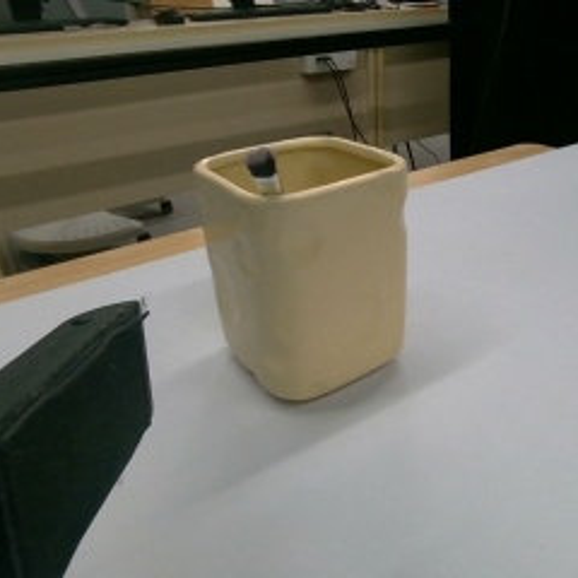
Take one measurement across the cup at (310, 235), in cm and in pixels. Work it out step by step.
Real span ≈ 13.2 cm
Opposite edges: (294, 138), (336, 387)
Span in pixels = √((336 − 294)² + (387 − 138)²) = 253 px
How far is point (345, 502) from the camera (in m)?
0.207
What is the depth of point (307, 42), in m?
1.134
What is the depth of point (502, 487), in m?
0.209
